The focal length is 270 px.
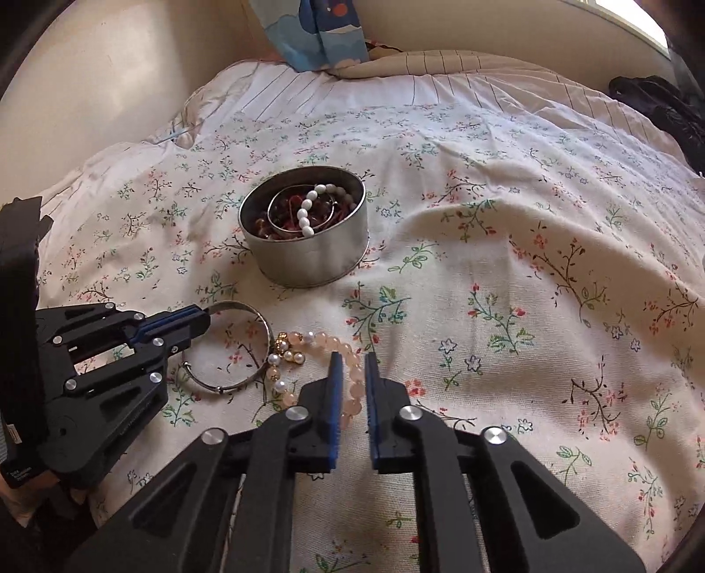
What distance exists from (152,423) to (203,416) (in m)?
0.039

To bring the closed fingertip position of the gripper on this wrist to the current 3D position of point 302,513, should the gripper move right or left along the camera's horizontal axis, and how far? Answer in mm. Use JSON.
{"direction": "left", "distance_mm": 23}

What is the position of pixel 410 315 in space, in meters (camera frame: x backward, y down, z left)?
(-0.156, 0.012, -0.033)

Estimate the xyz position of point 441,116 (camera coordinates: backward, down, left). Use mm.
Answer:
(-367, -303, -148)

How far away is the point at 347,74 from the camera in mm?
660

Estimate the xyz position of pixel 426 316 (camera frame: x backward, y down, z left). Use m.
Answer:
(-0.156, 0.012, -0.042)

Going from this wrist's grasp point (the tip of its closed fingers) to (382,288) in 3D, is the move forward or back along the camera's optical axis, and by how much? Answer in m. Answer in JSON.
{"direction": "forward", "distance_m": 0.044}

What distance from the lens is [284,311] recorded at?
0.181 metres

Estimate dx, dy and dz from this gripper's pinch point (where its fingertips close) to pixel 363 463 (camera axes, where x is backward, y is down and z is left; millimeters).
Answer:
(25, 38, -3)

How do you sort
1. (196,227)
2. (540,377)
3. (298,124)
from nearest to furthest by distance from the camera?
1. (540,377)
2. (196,227)
3. (298,124)

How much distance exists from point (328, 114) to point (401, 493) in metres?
0.566

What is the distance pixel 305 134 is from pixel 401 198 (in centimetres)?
26.8

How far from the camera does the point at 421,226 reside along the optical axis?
0.663 ft

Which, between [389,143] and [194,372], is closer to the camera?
[194,372]

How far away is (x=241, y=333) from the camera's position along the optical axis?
175mm

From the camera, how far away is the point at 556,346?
121mm

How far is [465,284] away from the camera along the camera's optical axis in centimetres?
16.6

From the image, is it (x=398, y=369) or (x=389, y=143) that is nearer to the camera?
(x=398, y=369)

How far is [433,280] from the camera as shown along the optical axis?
17.2cm

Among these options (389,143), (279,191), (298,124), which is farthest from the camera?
(298,124)

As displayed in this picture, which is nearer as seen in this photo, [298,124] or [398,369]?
[398,369]

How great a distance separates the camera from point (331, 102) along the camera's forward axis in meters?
0.541

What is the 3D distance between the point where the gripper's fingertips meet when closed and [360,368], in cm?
1.6

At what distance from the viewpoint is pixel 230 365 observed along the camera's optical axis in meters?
0.160

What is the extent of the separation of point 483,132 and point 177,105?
37.55 inches

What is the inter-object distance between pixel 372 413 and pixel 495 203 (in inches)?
6.63

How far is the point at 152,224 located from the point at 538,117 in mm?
661
